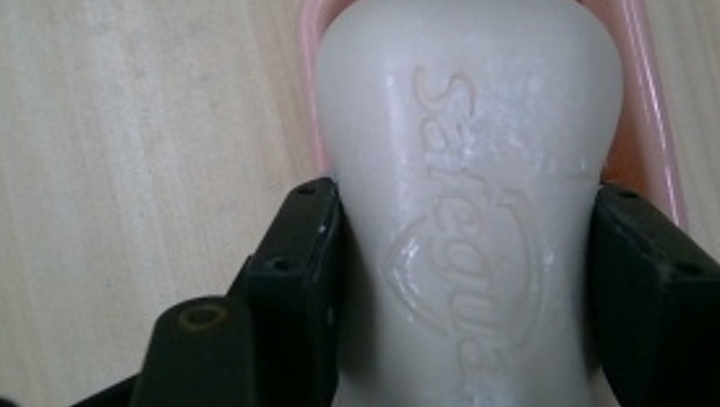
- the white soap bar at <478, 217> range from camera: 70 mm
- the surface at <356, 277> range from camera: 77 mm
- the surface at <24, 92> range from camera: 171 mm
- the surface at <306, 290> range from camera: 66 mm
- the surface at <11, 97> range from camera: 171 mm
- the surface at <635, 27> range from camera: 128 mm
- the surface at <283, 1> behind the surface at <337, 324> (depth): 88 mm
